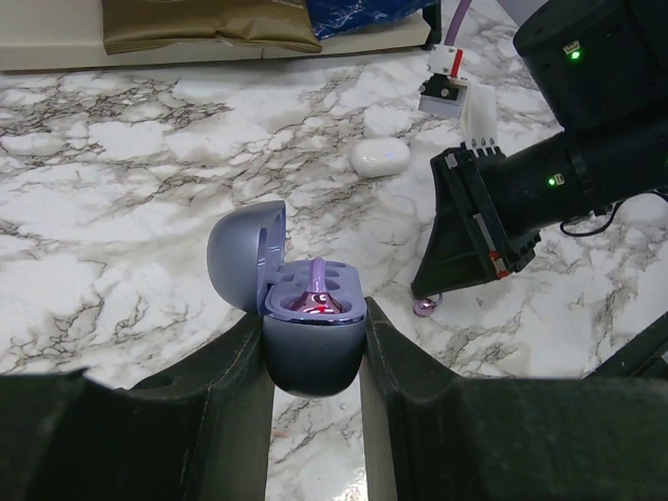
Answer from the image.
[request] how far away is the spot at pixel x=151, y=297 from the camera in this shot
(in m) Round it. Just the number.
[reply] 0.29
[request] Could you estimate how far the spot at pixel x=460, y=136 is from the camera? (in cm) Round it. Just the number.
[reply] 50
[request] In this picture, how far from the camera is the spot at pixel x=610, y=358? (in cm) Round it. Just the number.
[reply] 41
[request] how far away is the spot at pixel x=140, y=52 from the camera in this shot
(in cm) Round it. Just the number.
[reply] 36
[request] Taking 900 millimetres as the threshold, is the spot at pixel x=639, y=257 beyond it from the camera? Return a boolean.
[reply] false
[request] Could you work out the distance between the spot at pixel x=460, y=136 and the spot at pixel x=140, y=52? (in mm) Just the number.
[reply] 355
